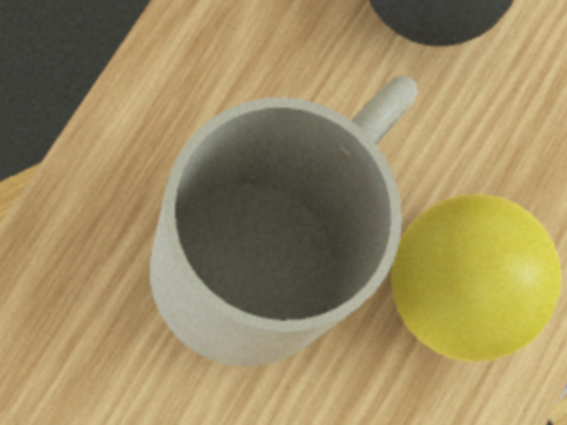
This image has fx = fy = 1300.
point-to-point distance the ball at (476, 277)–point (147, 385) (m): 0.119
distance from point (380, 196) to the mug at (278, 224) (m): 0.085
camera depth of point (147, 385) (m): 0.444
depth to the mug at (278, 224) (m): 0.459
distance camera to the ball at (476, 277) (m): 0.411
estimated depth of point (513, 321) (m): 0.415
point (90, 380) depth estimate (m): 0.442
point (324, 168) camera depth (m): 0.414
